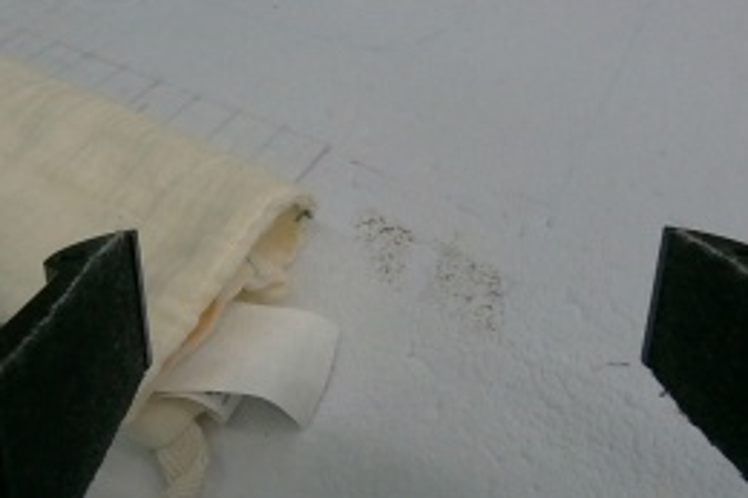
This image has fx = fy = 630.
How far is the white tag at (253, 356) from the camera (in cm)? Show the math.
Physical size ≈ 3.2 cm
Edge pixels: (202, 345), (329, 374)
Size in the image = √((329 - 202)² + (374 - 345)²) = 130 px
Distance = focal length · physical size / size in the image = 630 · 3.2 / 130 = 15.5 cm
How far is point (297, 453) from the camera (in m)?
0.14
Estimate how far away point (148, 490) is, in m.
0.14
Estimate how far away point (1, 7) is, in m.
0.29
